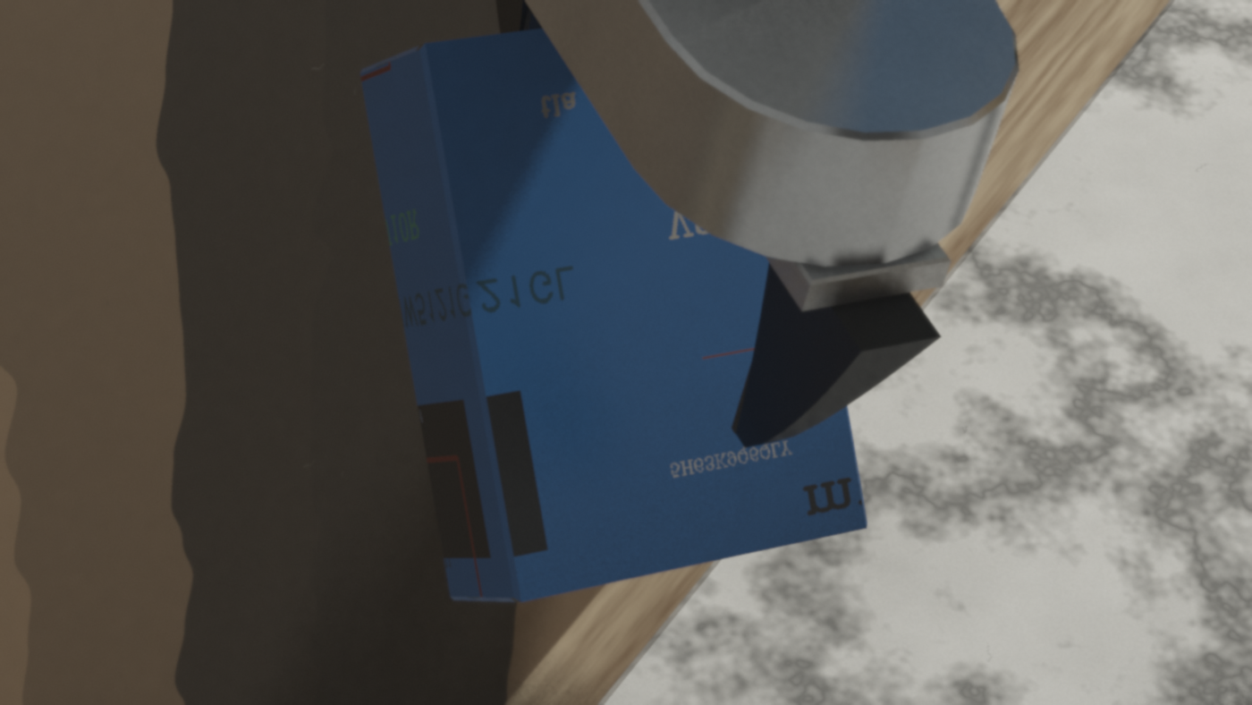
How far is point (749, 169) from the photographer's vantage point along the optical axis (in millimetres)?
432

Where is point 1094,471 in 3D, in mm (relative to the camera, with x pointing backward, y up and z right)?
(-834, -32, 126)

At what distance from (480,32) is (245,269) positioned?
180mm

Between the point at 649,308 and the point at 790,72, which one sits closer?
the point at 790,72

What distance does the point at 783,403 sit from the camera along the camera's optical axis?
0.471 meters

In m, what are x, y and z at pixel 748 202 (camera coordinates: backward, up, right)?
(-0.436, 0.021, 0.017)

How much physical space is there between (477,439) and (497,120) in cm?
5.2

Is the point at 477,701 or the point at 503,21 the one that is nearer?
the point at 503,21

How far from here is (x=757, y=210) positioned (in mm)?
436

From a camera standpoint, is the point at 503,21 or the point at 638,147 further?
the point at 503,21

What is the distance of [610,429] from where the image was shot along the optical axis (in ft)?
1.666

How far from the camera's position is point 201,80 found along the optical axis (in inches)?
47.88

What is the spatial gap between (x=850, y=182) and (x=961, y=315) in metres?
0.444

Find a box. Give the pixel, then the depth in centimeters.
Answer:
(574, 339), 50.6 centimeters

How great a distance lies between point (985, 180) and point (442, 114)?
5.965 feet

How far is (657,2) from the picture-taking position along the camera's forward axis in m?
0.438

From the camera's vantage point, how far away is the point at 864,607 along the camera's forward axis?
2.606ft

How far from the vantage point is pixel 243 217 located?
1303mm
